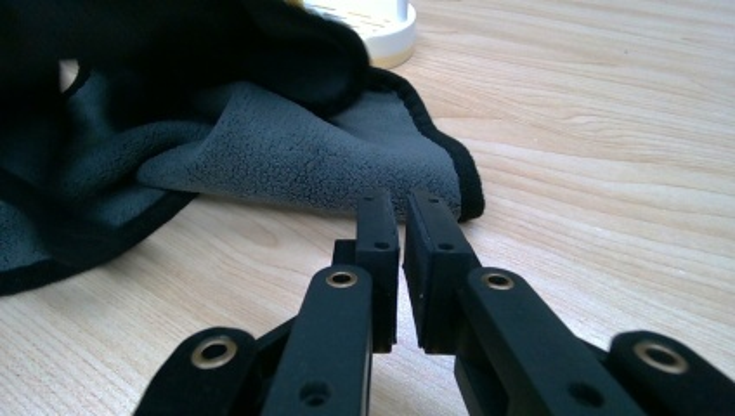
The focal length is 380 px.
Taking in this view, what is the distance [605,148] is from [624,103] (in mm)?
50

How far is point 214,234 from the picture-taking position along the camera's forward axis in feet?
0.560

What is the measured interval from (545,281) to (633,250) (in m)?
0.044

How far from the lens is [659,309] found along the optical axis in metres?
0.142

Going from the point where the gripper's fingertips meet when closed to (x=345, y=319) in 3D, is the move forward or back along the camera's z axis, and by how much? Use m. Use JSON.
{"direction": "back", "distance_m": 0.053}

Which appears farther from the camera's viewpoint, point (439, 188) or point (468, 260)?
point (439, 188)

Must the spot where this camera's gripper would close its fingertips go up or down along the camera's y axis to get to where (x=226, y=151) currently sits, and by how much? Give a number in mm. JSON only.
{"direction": "up", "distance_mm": 30}

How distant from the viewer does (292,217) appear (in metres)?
0.176

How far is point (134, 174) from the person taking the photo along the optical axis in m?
0.174

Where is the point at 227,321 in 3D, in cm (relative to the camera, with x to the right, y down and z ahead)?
(-5.3, 4.4, 14.4)

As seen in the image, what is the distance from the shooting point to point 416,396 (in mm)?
125

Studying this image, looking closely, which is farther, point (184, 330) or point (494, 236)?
point (494, 236)

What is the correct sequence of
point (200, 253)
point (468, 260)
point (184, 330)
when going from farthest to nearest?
point (200, 253), point (184, 330), point (468, 260)

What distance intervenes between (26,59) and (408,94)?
6.25 inches

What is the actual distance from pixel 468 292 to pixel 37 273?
7.04 inches

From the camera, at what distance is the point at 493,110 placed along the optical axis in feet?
0.740

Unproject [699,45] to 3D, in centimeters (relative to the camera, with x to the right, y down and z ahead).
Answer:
(23.9, -11.6, 26.9)

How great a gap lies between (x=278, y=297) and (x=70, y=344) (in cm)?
7.8

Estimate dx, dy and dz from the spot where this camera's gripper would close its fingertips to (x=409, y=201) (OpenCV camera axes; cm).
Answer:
(0.2, -0.8, -1.4)

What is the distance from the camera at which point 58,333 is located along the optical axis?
0.466ft

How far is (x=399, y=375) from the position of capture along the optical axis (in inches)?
5.08

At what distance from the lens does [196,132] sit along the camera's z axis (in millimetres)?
175

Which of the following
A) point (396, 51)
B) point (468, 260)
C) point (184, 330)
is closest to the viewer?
point (468, 260)

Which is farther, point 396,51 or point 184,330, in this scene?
point 396,51

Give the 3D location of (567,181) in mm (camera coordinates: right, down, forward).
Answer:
(100, -13, 186)

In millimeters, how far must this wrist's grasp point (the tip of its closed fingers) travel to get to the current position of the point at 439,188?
47

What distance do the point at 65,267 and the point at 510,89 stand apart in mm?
254
